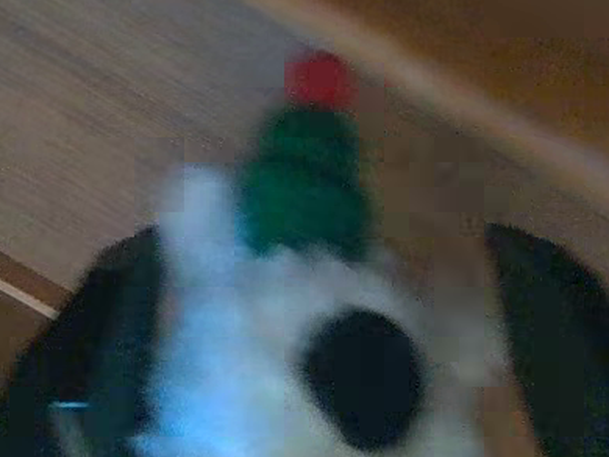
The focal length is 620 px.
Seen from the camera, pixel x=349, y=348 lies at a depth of 10.1 centimeters.
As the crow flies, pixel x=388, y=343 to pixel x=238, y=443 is 2.9 centimeters.
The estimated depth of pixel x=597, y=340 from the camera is 8.4 centimeters.
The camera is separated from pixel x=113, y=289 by 9.0 centimeters.
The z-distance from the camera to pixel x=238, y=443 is 9.2 centimeters.
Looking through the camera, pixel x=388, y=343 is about 10.2 centimeters away.
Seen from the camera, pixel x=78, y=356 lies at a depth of 7.9 centimeters.
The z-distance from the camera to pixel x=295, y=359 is 9.8 centimeters.
